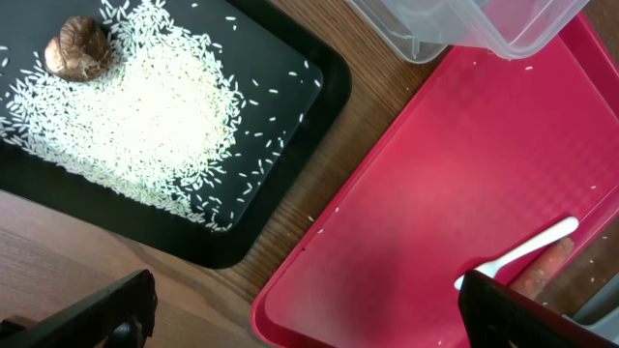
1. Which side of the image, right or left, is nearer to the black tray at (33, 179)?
Left.
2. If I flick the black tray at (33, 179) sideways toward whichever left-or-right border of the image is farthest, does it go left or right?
Right.
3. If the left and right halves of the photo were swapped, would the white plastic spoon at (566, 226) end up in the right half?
No.
